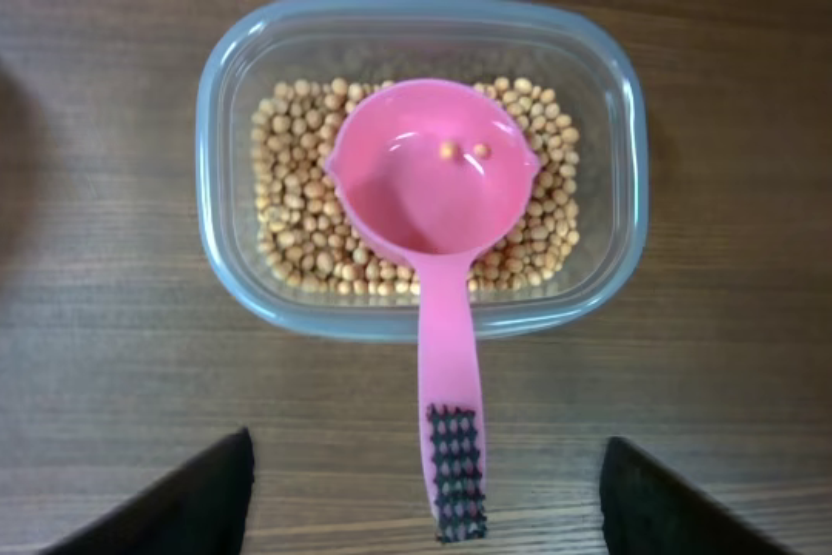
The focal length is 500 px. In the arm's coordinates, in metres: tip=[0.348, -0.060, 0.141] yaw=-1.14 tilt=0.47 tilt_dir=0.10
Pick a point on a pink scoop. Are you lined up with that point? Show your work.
Pink scoop: at (435, 207)
Where the gripper would land: (378, 351)
Error right in the image ≈ 0.018 m
Error up in the image ≈ 0.064 m
Image right, in the arm's axes = (cos(yaw), sin(yaw)) = (cos(-1.14), sin(-1.14)) = (0.418, -0.909)
Image up, in the arm's axes = (-sin(yaw), cos(yaw)) = (0.909, 0.418)
Move = error right × image right + error up × image up = 0.018 × (0.418, -0.909) + 0.064 × (0.909, 0.418) = (0.066, 0.010) m
Target = tip + move = (0.348, -0.060) + (0.066, 0.010) = (0.414, -0.050) m
Distance to move = √(0.066² + 0.010²) = 0.067 m
Lined up (within 0.02 m)? 0.067 ≥ 0.02, so no
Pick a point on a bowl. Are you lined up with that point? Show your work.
Bowl: at (373, 40)
Where the gripper would land: (378, 351)
Error right in the image ≈ -0.006 m
Error up in the image ≈ 0.123 m
Image right, in the arm's axes = (cos(yaw), sin(yaw)) = (cos(-1.14), sin(-1.14)) = (0.418, -0.909)
Image up, in the arm's axes = (-sin(yaw), cos(yaw)) = (0.909, 0.418)
Move = error right × image right + error up × image up = -0.006 × (0.418, -0.909) + 0.123 × (0.909, 0.418) = (0.109, 0.057) m
Target = tip + move = (0.348, -0.060) + (0.109, 0.057) = (0.457, -0.003) m
Distance to move = √(0.109² + 0.057²) = 0.123 m
Lined up (within 0.02 m)? 0.123 ≥ 0.02, so no
